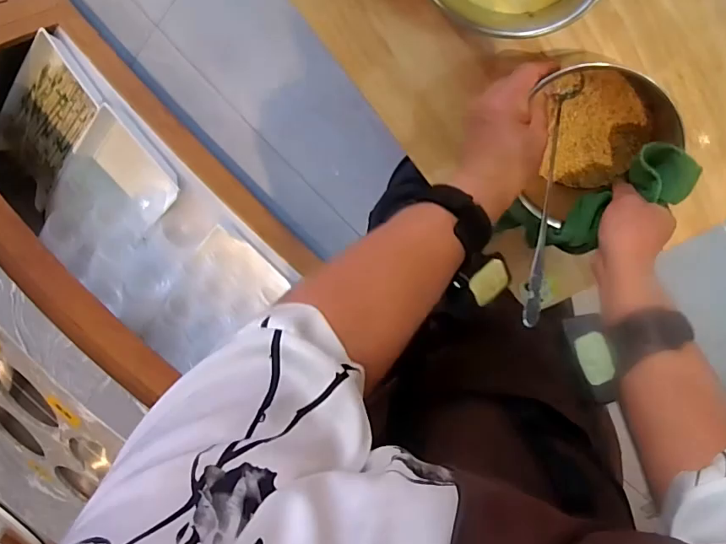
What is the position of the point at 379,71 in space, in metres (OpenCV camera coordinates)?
(0.009, -0.200, 0.499)

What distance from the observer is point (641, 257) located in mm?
371

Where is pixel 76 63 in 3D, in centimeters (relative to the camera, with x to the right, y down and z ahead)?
(-65.3, -43.5, 94.2)

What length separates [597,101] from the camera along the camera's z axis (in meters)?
0.46

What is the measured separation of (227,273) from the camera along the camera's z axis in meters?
1.09

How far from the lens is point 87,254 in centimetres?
103.7

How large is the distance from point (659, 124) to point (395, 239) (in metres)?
0.30

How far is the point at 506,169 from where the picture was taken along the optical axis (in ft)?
1.24

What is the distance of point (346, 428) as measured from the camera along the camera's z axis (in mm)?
255

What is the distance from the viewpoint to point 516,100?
370 mm

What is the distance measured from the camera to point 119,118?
38.88 inches

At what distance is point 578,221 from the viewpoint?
1.388 feet

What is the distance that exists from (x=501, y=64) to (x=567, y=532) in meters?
0.42

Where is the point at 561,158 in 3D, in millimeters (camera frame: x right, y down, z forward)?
(195, -116, 486)

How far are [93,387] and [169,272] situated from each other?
1.373 ft
